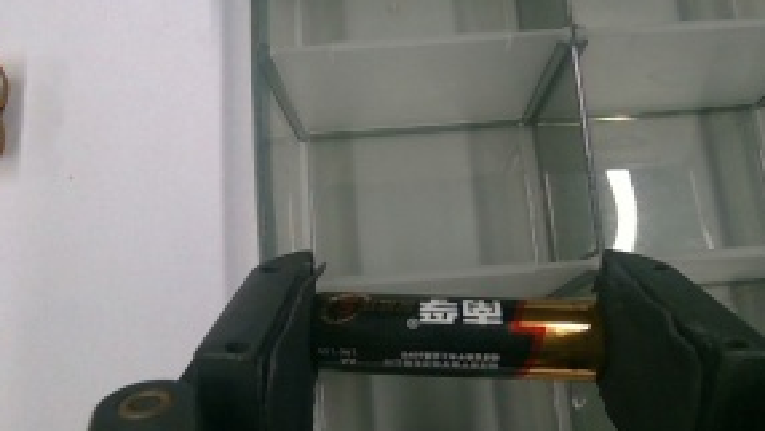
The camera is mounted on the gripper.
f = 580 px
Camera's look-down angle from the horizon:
74 deg
